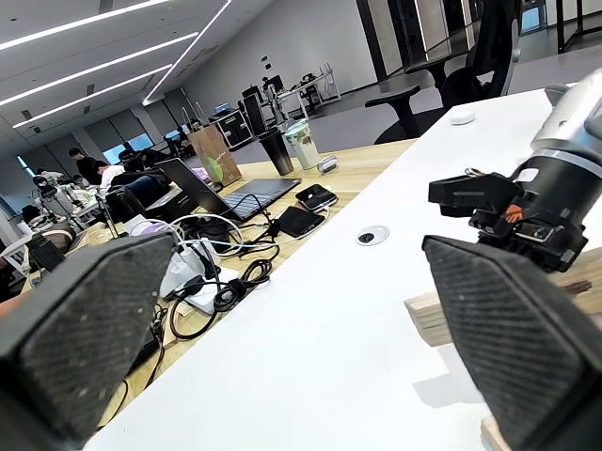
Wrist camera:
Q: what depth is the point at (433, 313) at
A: About 22.5 cm from the camera.
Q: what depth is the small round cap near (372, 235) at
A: About 50.7 cm from the camera.
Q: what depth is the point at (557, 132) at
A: About 20.4 cm from the camera.
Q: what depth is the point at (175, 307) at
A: About 54.9 cm from the camera.
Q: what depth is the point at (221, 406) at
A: About 34.0 cm from the camera.
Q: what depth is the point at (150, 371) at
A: About 45.8 cm from the camera.
